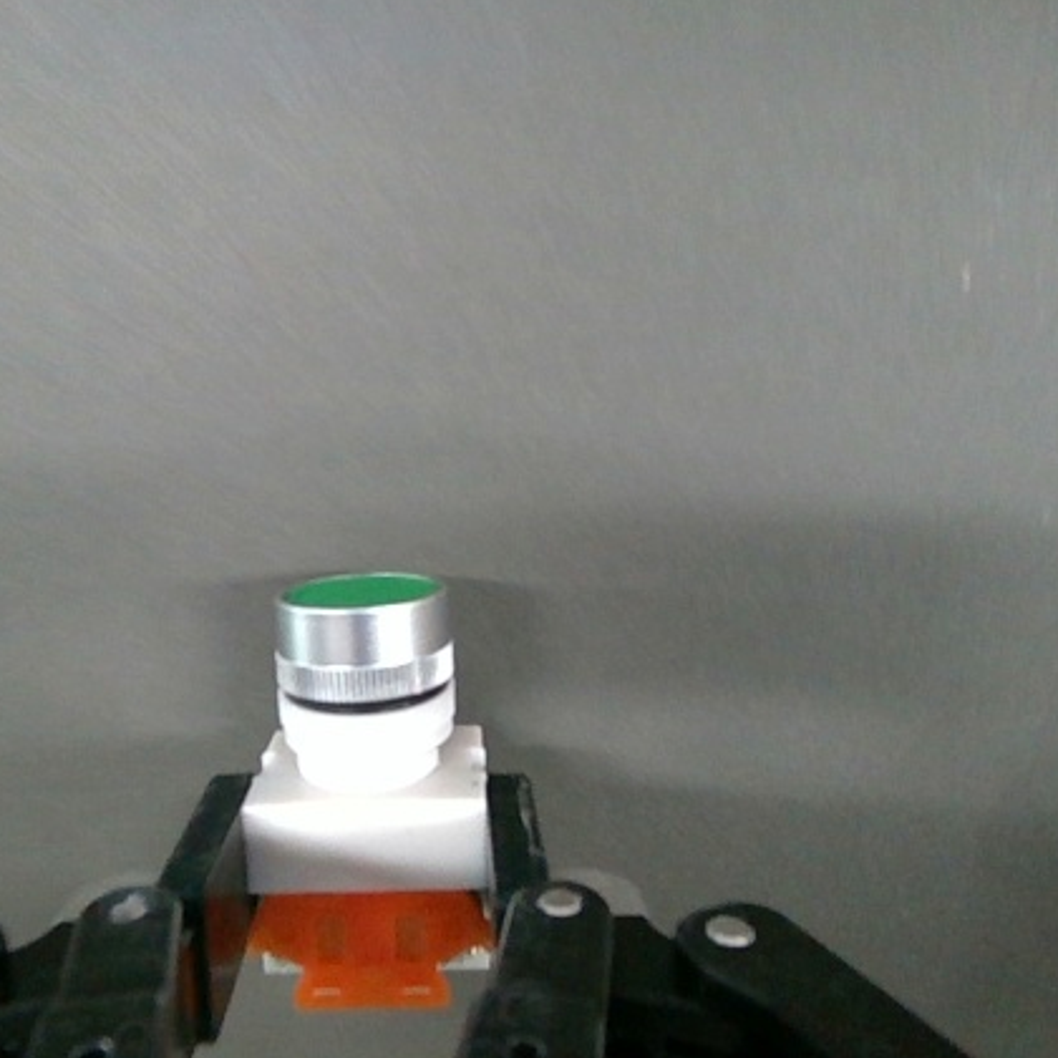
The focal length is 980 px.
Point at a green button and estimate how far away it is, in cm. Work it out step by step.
Pixel: (343, 593)
Endpoints: (285, 595), (441, 586)
Size in the image = sqrt((441 - 285)^2 + (595 - 586)^2) = 156 px
Real size ≈ 2.5 cm
Depth = focal length * real size / size in the image = 980 * 2.5 / 156 = 15.7 cm
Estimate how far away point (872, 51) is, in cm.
16.5
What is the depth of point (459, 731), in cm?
17.2
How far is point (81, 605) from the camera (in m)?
0.182
